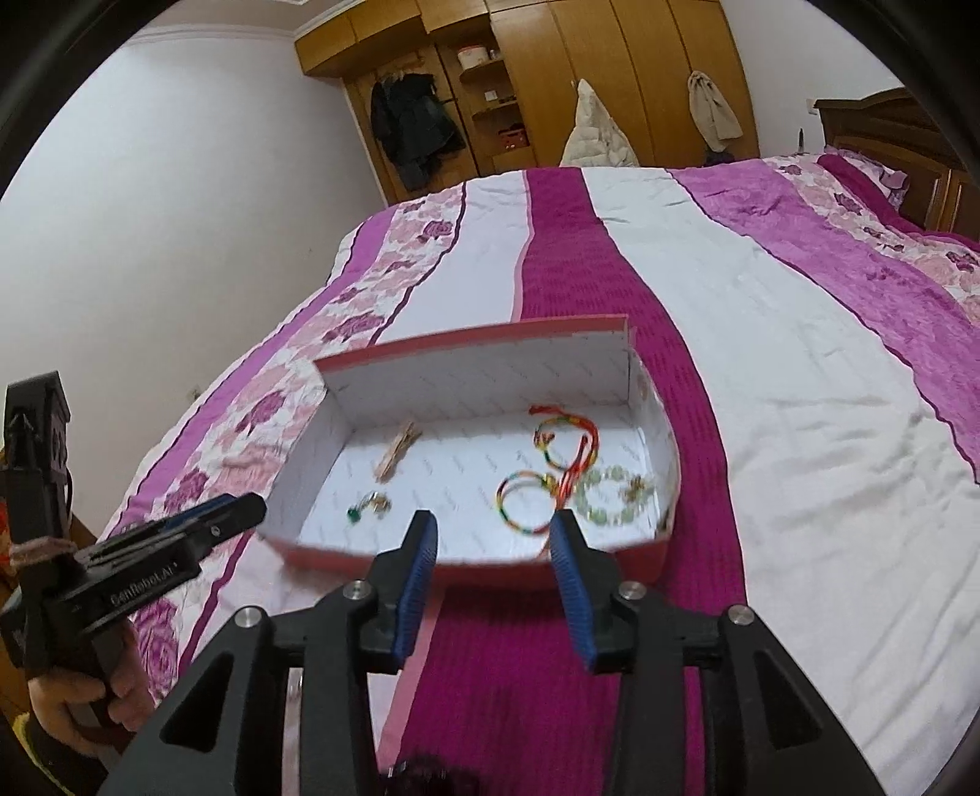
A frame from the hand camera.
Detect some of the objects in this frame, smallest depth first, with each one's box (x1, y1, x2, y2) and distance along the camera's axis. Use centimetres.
colorful braided bracelet: [496, 405, 599, 535]; 24.4 cm
white cardboard box: [260, 316, 680, 587]; 34.0 cm
beige coat: [560, 80, 639, 167]; 171.5 cm
black jacket: [371, 73, 466, 191]; 216.7 cm

